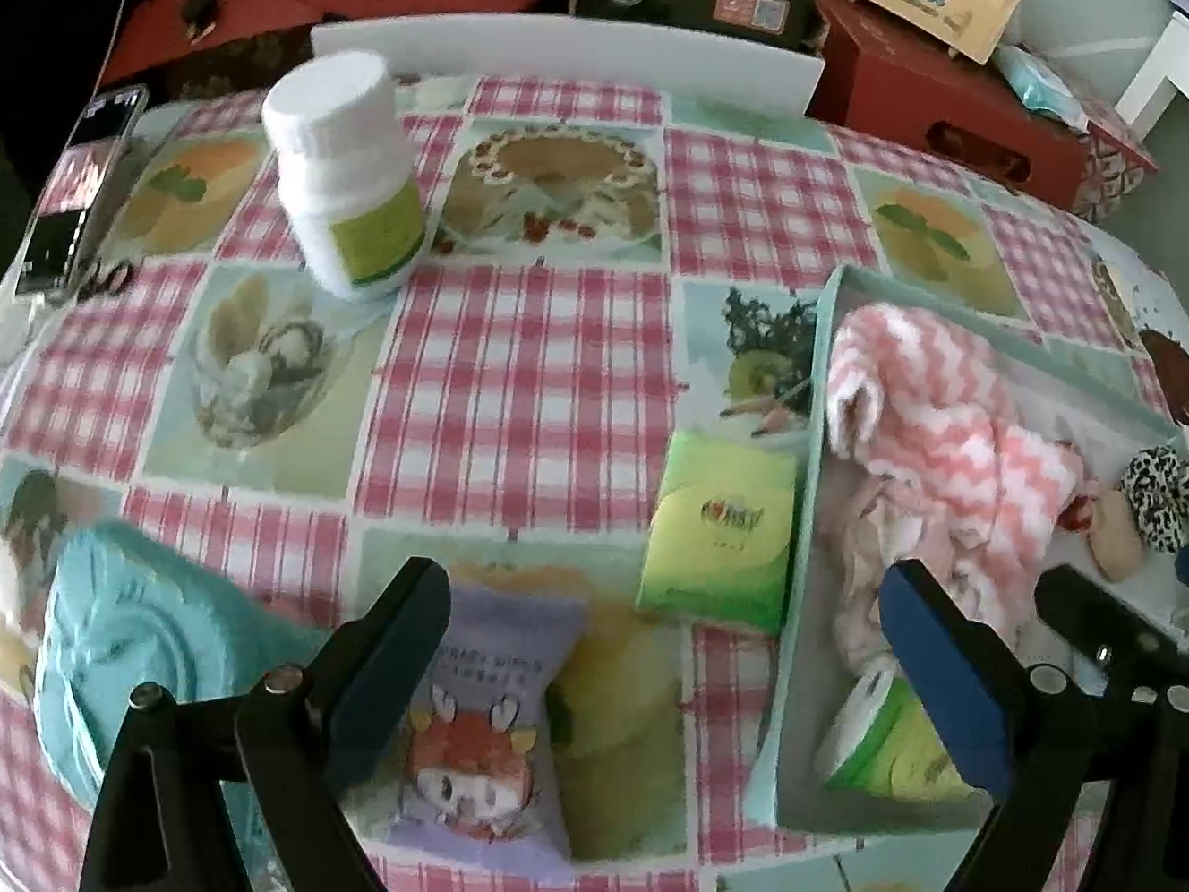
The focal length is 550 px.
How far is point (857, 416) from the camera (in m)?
0.19
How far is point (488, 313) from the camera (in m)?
0.23
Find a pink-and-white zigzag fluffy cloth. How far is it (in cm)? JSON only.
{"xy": [969, 493], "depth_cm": 19.4}
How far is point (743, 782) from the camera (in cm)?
15.6
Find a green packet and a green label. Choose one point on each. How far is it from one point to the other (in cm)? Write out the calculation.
Green packet: pixel (720, 530), depth ≈ 17.3 cm
Green label: pixel (382, 239), depth ≈ 19.4 cm
Difference across the image ≈ 16.9 cm
Depth difference = 19.4 − 17.3 = 2.1 cm
Straight-line distance = √(difference across the image² + depth difference²) = √(16.9² + 2.1²) = 17.0 cm
